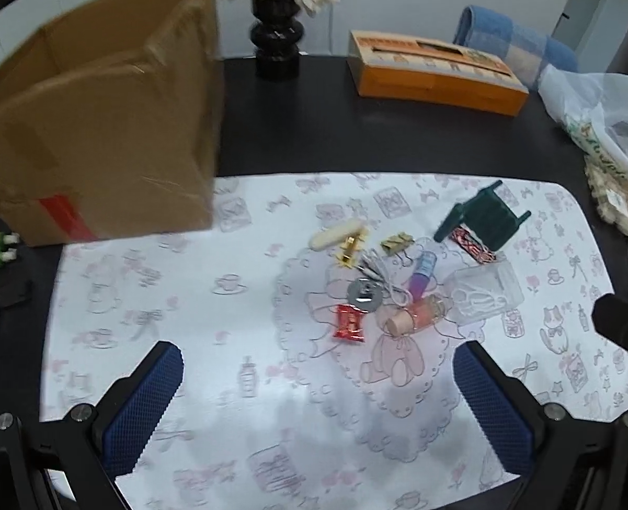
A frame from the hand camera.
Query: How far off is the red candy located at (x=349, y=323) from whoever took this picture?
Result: 29.5 centimetres
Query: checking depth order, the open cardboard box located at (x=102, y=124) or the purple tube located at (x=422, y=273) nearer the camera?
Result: the open cardboard box
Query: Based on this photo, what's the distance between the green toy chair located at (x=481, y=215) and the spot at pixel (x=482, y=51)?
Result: 63.5 centimetres
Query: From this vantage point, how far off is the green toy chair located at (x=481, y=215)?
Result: 34.2 centimetres
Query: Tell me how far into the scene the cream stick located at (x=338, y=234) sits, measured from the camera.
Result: 34.2 centimetres
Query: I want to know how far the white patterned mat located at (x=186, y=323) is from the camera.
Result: 29.9 centimetres
